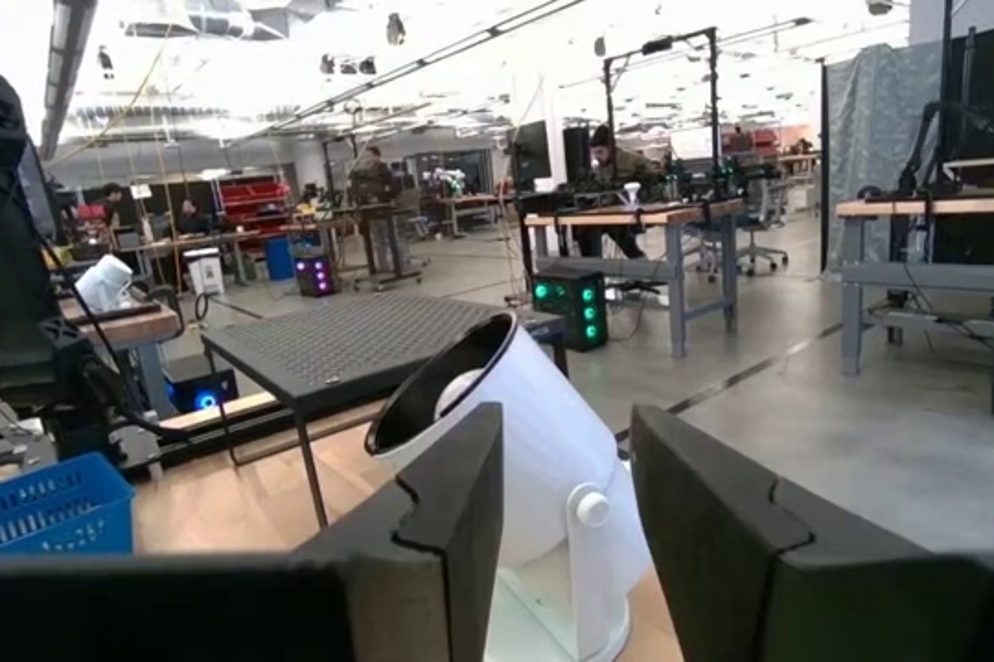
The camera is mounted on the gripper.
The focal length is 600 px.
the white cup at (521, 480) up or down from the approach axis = down
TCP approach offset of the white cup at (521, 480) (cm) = 15.0
